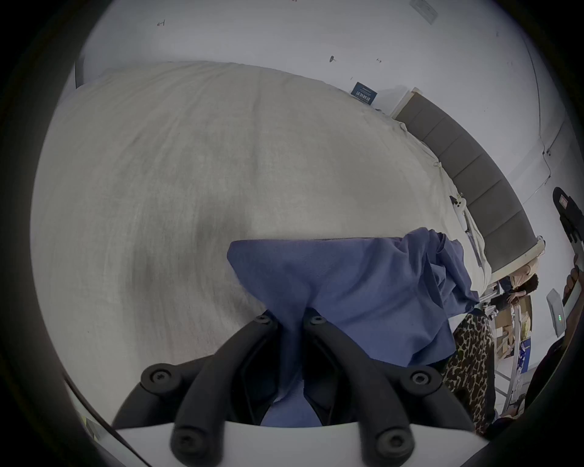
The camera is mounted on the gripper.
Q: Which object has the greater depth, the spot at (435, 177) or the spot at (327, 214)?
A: spot at (435, 177)
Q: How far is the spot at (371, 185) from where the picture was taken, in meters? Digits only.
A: 0.268
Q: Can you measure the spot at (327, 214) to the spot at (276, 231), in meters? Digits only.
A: 0.069
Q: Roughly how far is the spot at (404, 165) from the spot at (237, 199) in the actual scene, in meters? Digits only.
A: 0.490
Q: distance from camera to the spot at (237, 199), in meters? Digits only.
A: 0.156
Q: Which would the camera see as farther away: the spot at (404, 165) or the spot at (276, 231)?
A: spot at (404, 165)
